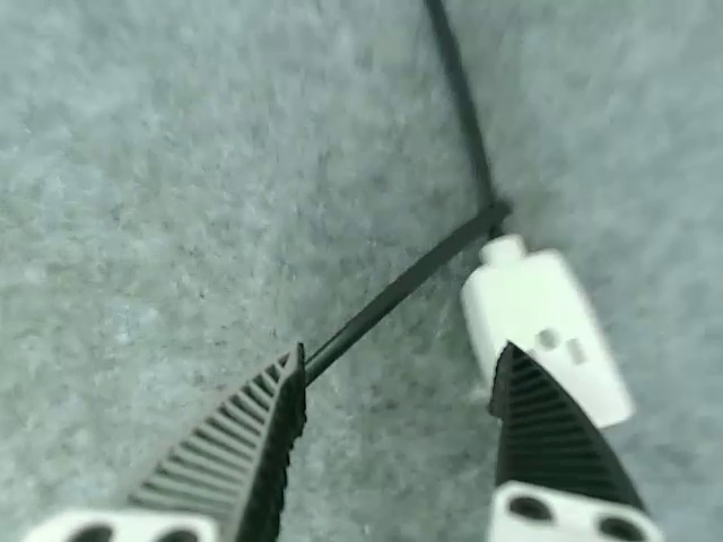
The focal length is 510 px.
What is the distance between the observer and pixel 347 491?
0.153 metres

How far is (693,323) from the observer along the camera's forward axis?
0.167 metres

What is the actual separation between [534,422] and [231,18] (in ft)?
0.479

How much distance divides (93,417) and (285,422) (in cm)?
7.7

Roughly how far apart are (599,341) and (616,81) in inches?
3.65

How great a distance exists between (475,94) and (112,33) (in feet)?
0.380

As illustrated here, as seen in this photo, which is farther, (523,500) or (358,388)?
(358,388)

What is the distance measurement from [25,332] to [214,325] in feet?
0.177

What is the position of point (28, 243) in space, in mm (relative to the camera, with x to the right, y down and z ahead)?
(-98, -8, 151)

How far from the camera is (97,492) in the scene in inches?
5.83

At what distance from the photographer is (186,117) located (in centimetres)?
15.8

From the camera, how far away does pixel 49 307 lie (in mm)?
150

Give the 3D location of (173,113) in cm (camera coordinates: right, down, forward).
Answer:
(-5.7, -4.9, 15.8)

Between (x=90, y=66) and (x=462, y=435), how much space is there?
0.529 feet

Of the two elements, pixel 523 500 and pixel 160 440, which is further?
pixel 160 440

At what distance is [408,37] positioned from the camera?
0.545ft

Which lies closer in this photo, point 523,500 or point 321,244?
point 523,500

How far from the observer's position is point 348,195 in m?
0.161

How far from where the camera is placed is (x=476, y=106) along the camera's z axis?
0.549 ft

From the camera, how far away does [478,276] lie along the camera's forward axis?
14.5 centimetres

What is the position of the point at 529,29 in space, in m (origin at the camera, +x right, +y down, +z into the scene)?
(0.057, -0.081, 0.172)
